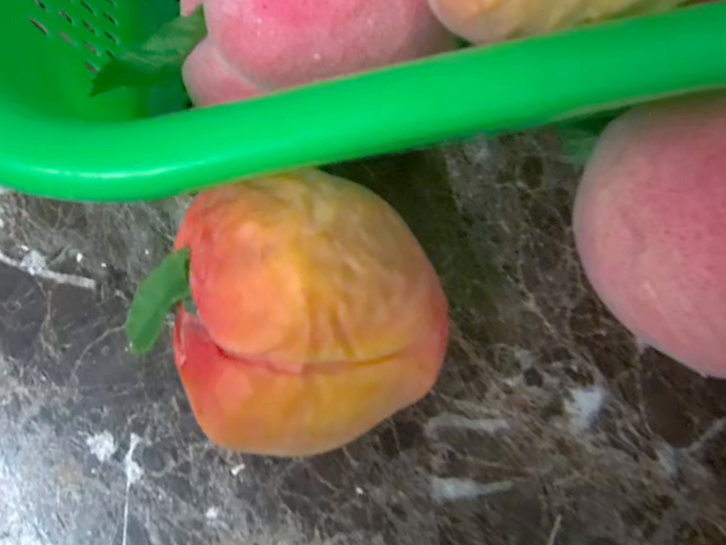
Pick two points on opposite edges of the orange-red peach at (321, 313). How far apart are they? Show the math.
Physical span ≈ 6.9 cm
Edges: (177, 313), (447, 313)
Span in the image = 447 - 177 = 270 px
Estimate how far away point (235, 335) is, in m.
0.140
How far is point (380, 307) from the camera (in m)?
0.144
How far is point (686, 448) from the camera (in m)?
0.177
